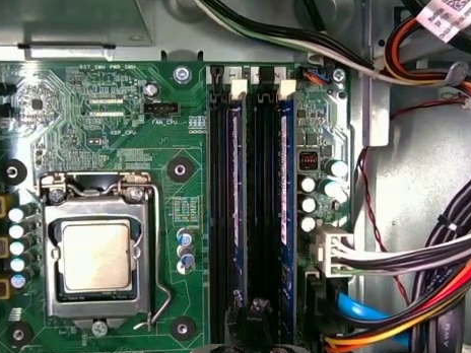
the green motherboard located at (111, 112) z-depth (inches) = 7.2
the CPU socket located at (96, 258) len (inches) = 2.6
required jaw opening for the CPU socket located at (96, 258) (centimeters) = 4.7
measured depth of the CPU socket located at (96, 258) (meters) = 0.180
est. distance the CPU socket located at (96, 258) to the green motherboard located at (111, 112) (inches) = 2.6
